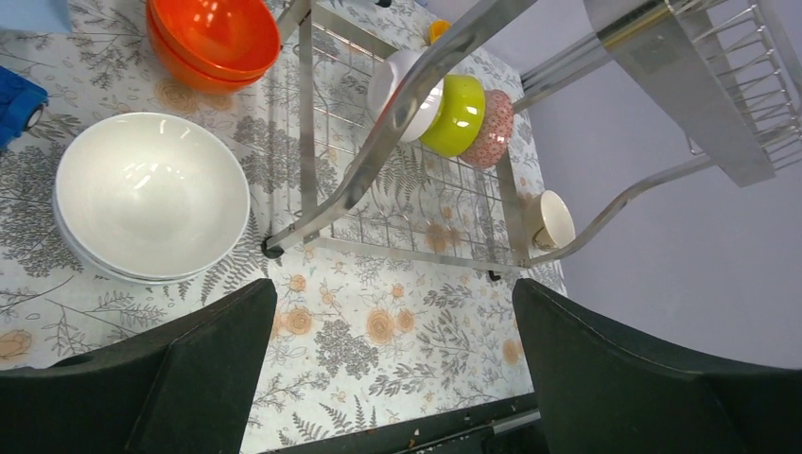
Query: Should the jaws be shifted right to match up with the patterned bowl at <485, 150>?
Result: yes
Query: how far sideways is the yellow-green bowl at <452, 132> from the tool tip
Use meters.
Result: 0.064 m right or so.
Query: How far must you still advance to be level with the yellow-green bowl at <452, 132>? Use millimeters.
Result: The yellow-green bowl at <452, 132>: 344 mm.
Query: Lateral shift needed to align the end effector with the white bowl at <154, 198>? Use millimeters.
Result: It comes to 195 mm left.
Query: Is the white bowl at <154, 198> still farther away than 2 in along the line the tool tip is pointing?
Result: yes
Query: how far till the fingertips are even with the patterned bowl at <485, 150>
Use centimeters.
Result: 36.4 cm forward.
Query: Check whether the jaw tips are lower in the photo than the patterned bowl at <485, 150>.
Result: Yes.
